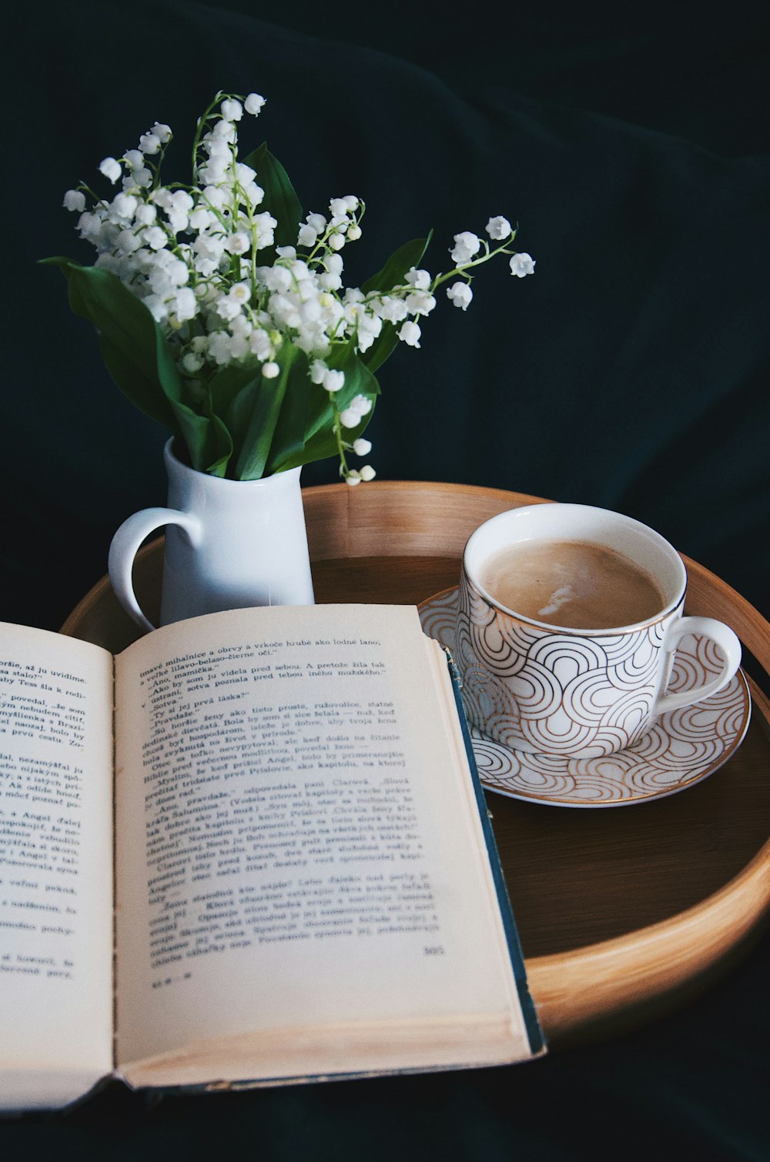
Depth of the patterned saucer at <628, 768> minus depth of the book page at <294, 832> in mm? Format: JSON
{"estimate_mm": 109}
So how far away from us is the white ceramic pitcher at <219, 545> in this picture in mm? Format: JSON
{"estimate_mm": 753}
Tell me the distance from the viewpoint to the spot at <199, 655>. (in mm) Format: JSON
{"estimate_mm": 714}
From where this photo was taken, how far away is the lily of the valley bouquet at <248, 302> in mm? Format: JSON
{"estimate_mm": 702}
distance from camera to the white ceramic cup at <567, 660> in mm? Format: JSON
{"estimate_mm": 718}
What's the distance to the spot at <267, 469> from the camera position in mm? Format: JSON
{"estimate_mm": 746}
